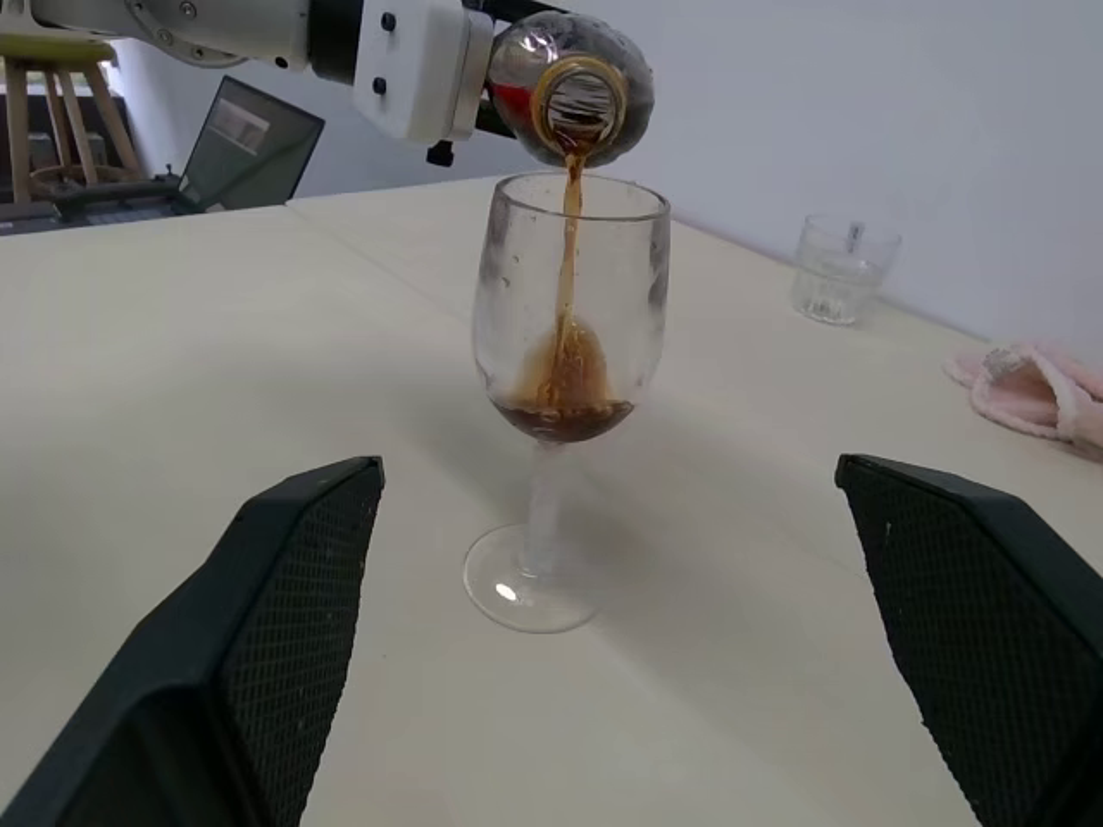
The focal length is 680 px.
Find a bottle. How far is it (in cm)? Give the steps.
Location: (569, 81)
Opposite edges: (488, 89), (652, 89)
Size in the image = 652 - 488 = 164 px
True size ≈ 5.9 cm
Depth = focal length * true size / size in the image = 680 * 5.9 / 164 = 24.5 cm
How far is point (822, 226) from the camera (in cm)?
62.4
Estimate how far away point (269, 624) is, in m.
0.065
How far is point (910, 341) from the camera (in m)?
0.603
